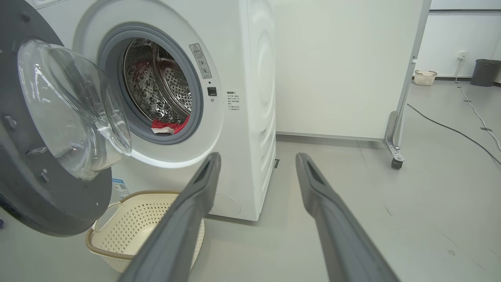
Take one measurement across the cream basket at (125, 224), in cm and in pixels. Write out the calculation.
Physical span ~ 22.9 cm
Edges: (102, 257), (149, 191)
Span in the image = sqrt((149 - 102)**2 + (257 - 191)**2) = 81 px
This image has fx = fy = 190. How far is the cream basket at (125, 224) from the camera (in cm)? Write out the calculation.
Depth = focal length * physical span / span in the image = 190 * 22.9 / 81 = 53.7 cm
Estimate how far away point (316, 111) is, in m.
1.004
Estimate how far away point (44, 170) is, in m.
0.254
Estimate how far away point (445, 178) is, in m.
0.817
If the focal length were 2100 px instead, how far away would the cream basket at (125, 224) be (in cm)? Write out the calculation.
Depth = focal length * physical span / span in the image = 2100 * 22.9 / 81 = 593.7 cm
